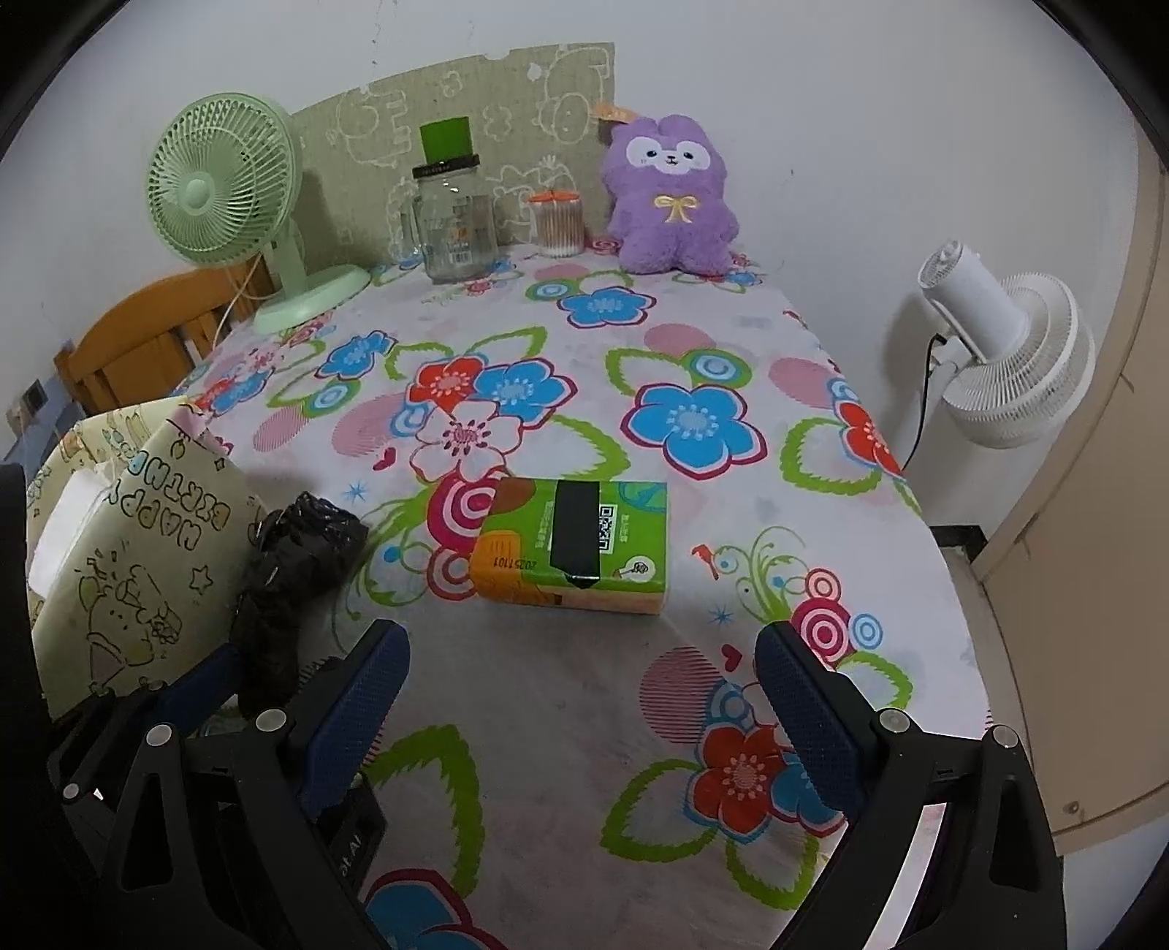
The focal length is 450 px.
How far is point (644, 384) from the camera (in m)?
0.277
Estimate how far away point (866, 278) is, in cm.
51.4
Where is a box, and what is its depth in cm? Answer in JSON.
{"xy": [562, 542], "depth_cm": 16.5}
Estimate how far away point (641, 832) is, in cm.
11.6
